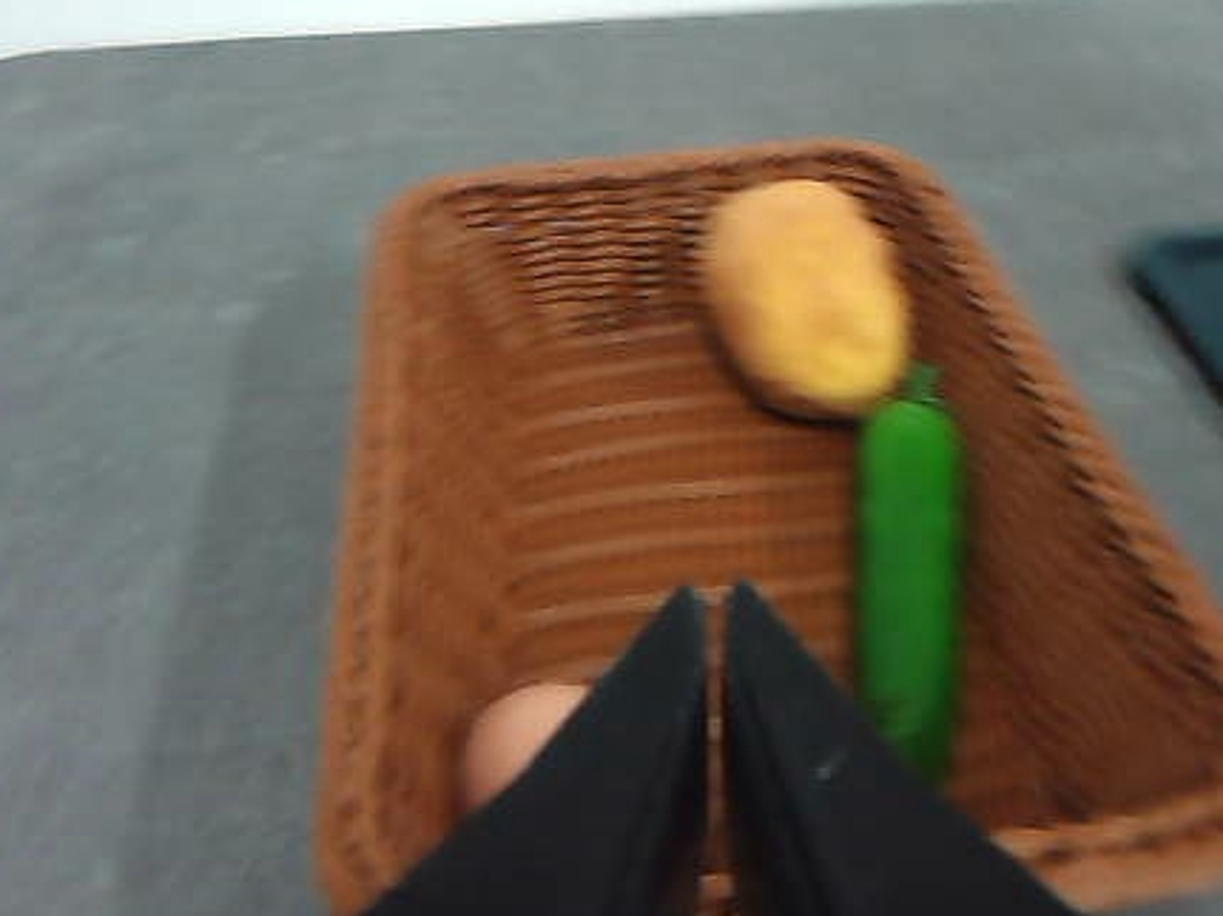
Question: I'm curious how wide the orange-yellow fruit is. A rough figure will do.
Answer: 6 centimetres

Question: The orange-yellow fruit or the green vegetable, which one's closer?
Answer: the green vegetable

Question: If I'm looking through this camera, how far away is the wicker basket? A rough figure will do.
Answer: 39 centimetres

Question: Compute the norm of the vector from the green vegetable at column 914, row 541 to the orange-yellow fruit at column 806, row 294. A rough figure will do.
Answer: 9 centimetres

